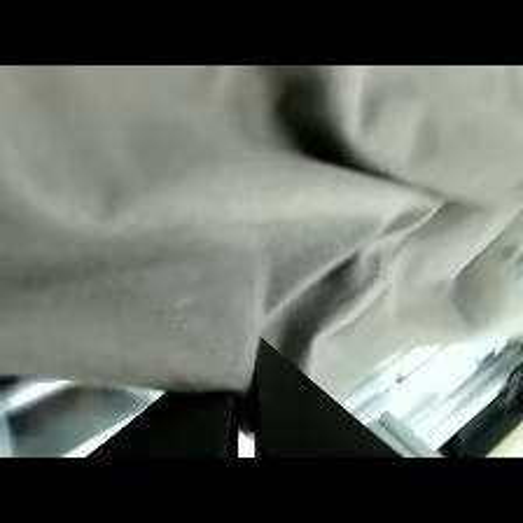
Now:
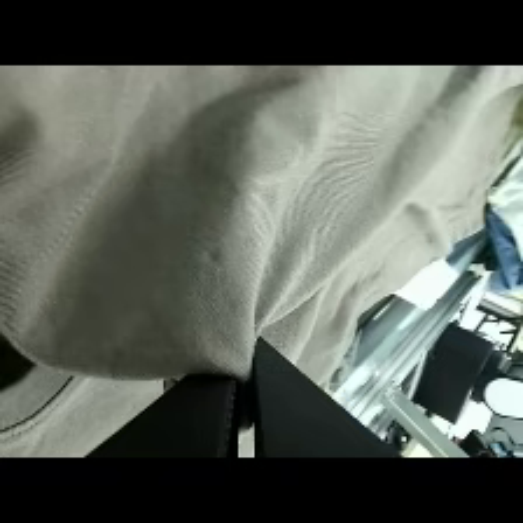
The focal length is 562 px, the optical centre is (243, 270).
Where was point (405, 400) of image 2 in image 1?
out of view
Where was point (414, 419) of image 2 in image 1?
out of view
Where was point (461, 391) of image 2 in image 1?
out of view
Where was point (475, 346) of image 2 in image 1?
out of view
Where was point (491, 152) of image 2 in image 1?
out of view
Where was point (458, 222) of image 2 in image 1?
out of view
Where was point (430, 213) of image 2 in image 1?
out of view
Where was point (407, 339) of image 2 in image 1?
out of view
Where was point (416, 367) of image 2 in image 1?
out of view
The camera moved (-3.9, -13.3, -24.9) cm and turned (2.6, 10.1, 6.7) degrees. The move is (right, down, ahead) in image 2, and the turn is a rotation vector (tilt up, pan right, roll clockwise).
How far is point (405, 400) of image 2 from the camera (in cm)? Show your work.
Same point in image 1: out of view, so can't triangulate
Depth ≈ 69.3 cm
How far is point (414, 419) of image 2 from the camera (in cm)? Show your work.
Same point in image 1: out of view, so can't triangulate
Depth ≈ 66.6 cm
